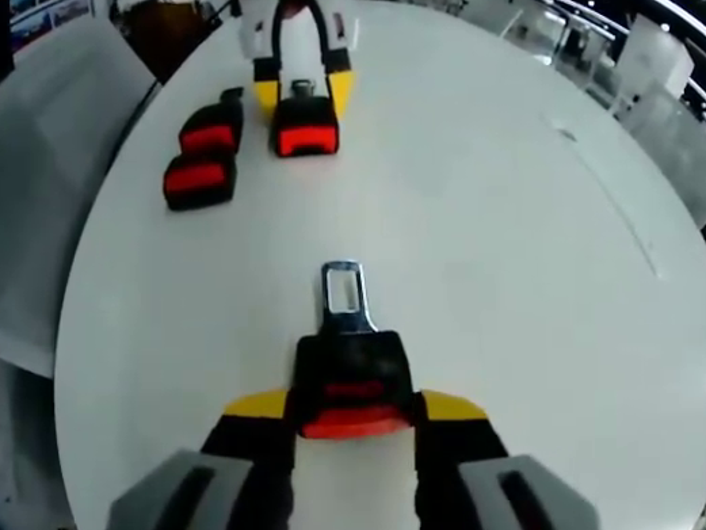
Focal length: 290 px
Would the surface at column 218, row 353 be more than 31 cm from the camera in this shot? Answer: Nope
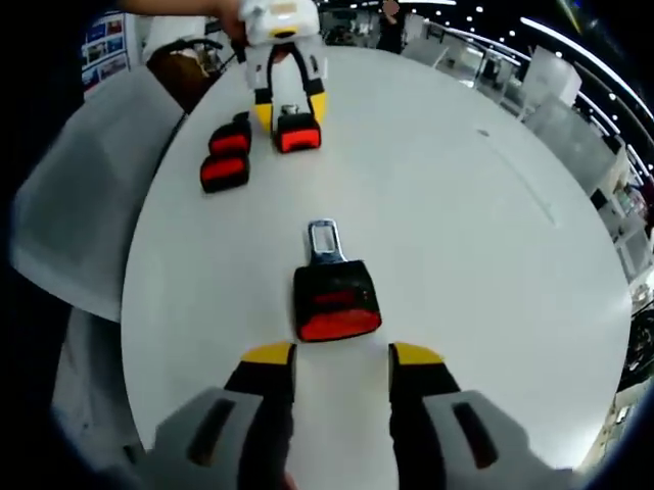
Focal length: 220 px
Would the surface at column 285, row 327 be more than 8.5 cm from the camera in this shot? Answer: Yep
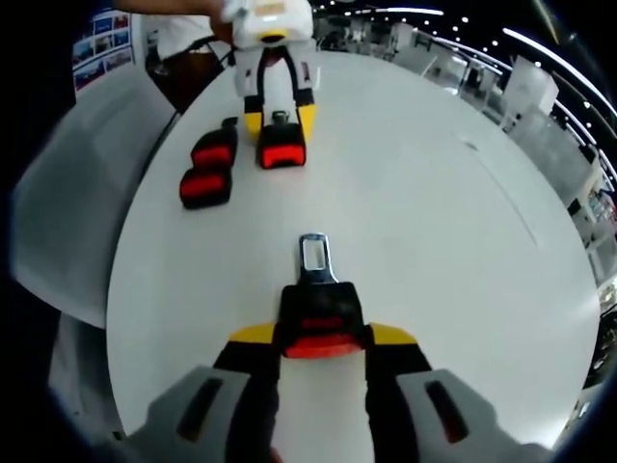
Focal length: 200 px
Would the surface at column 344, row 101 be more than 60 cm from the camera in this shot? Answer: Nope
